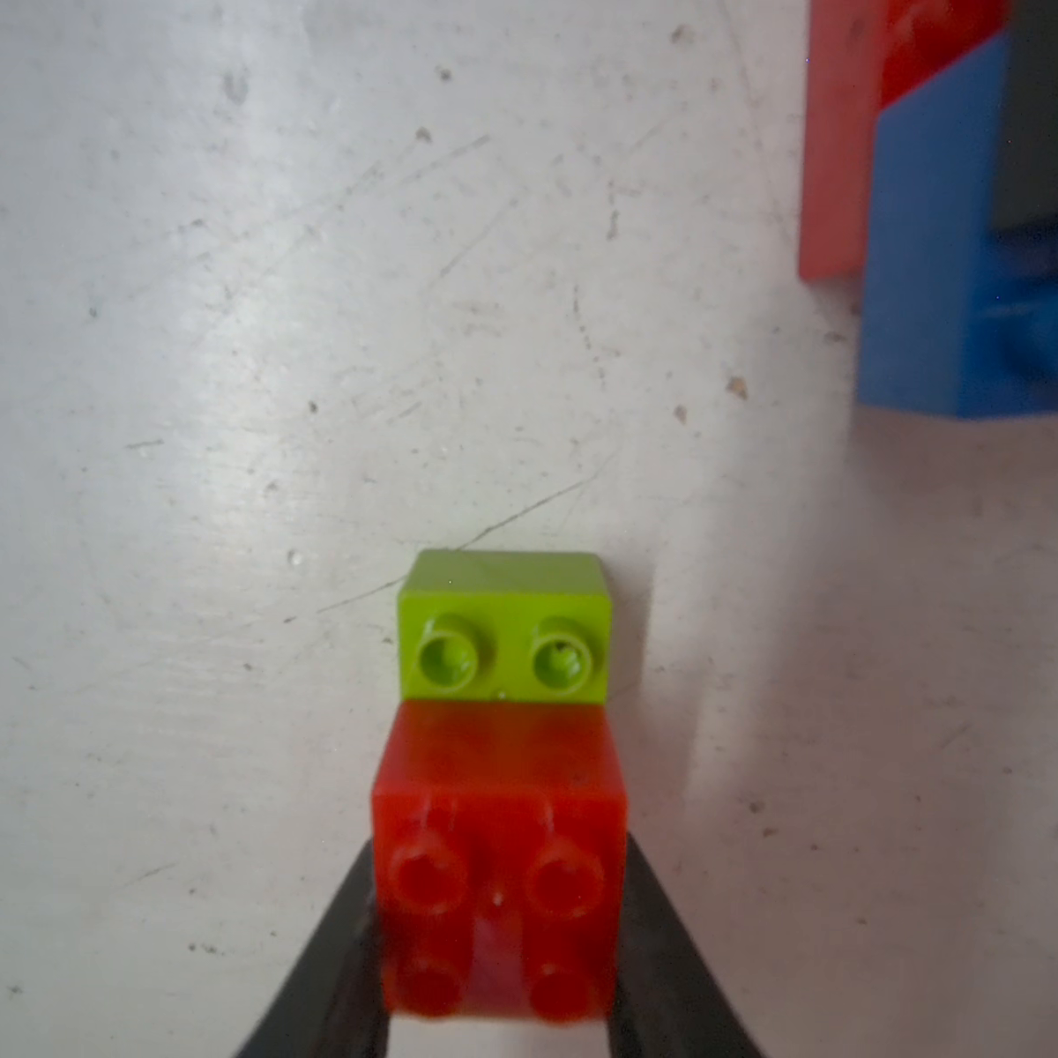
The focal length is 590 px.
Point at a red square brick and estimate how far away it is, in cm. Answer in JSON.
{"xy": [502, 823], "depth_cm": 7.5}
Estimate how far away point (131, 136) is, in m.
0.09
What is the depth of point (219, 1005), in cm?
13.8
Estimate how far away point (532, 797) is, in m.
0.07
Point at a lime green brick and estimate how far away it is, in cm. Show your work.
Position in the image: (507, 633)
Edges: (398, 624), (611, 629)
Span in the image = sqrt((611 - 398)**2 + (629 - 624)**2) = 213 px
Physical span ~ 3.2 cm
Distance from the camera = focal length * physical span / span in the image = 590 * 3.2 / 213 = 8.9 cm
